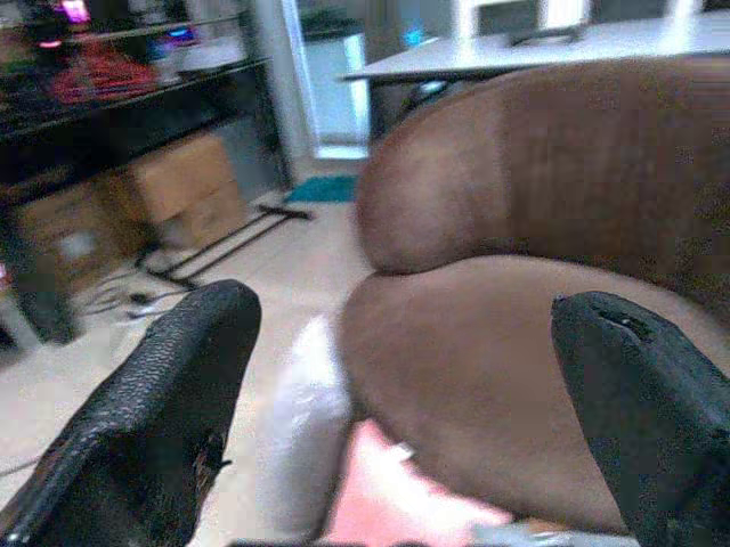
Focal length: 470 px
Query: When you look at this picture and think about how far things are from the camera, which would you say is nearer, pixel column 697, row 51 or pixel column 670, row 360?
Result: Pixel column 670, row 360.
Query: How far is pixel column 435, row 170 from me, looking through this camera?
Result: 94.4 centimetres.
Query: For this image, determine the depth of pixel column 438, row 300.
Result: 85.7 centimetres.
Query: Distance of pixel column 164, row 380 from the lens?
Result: 6.5 centimetres.
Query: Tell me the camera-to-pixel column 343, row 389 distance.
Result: 79.7 centimetres.
